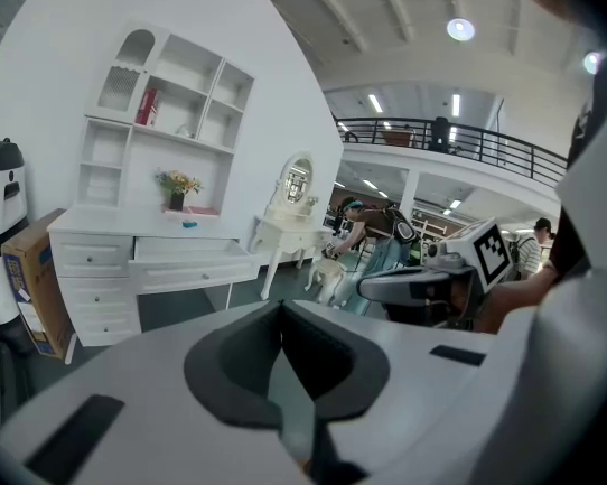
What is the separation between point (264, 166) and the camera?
159.8cm

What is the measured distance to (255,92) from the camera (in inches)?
45.81

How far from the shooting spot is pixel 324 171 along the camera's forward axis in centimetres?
241.5

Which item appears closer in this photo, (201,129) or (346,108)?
(201,129)

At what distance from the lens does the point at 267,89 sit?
1.227m

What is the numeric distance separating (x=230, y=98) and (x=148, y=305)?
187.5 centimetres

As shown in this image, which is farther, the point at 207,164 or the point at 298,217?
the point at 298,217

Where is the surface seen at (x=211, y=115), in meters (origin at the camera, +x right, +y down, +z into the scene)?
(-0.716, -1.002, 0.992)

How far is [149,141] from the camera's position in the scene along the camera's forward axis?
75.5 centimetres

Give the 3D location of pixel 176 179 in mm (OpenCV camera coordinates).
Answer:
(-786, -379, 826)

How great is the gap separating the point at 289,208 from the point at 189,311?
5.043ft

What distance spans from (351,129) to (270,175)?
4.278 m

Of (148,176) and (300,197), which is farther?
(300,197)

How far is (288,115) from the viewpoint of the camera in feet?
5.087

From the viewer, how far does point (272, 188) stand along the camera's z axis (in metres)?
1.800

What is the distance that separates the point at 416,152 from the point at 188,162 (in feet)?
15.374

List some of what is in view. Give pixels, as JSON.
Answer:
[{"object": "ceiling lamp", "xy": [459, 29]}]

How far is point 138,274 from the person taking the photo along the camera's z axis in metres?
0.438
